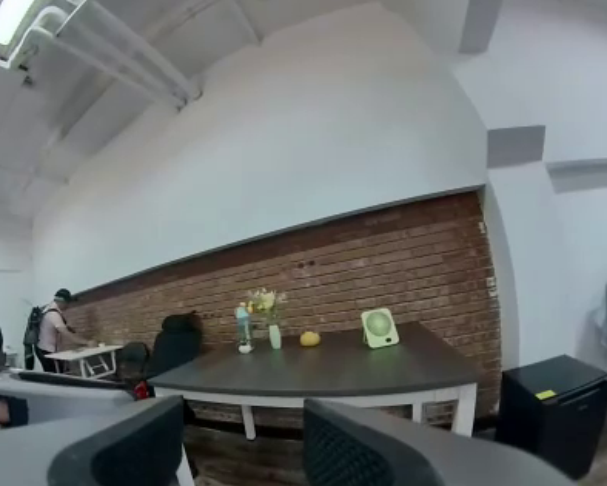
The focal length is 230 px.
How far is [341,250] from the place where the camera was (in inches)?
56.66

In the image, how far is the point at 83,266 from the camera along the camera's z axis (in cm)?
185.6

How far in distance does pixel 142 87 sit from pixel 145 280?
5.560 ft

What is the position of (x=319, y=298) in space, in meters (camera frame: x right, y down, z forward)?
(0.106, 0.335, 1.418)

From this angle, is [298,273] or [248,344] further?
[298,273]

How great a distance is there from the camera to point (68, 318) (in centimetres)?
205.4

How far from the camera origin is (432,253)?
4.347 ft

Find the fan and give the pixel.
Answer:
(378, 327)

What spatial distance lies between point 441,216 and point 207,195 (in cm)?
149.2

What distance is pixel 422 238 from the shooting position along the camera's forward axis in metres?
1.350

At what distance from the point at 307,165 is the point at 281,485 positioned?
5.960 feet

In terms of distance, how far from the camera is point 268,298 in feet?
3.986

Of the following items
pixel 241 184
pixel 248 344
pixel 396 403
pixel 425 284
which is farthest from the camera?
pixel 241 184

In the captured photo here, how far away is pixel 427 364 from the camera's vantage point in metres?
0.652

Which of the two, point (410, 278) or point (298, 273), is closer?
point (410, 278)

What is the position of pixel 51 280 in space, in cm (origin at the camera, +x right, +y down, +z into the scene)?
(-354.6, 36.0, 206.7)

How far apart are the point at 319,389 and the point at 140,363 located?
1814 millimetres

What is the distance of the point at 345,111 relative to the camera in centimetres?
142.3
